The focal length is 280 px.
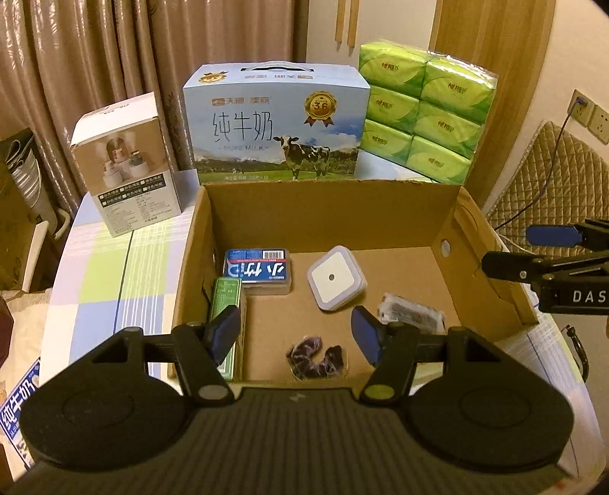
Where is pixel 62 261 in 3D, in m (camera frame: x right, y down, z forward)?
(-0.399, 0.031, 0.360)

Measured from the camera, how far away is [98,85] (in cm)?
85.6

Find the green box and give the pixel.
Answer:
(225,302)

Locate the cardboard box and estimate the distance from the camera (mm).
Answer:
(324, 213), 347 mm

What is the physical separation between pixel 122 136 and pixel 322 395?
1.245 ft

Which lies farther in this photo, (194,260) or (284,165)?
(284,165)

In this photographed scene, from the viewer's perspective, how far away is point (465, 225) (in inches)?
12.69

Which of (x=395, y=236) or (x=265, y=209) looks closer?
(x=265, y=209)

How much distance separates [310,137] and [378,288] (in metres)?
0.24

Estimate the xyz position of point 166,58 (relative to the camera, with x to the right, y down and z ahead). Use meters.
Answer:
(-0.547, -0.773, 0.910)

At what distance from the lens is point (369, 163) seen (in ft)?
1.87

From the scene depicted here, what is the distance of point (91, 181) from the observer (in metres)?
0.32

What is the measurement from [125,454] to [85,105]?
1.47 metres

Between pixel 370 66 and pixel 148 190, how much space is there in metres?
0.45

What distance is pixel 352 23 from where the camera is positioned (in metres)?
0.65

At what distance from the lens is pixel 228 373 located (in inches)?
9.29

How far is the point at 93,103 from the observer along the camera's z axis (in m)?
0.92

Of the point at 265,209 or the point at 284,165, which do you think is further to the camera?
the point at 284,165

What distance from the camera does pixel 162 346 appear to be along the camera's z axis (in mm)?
87
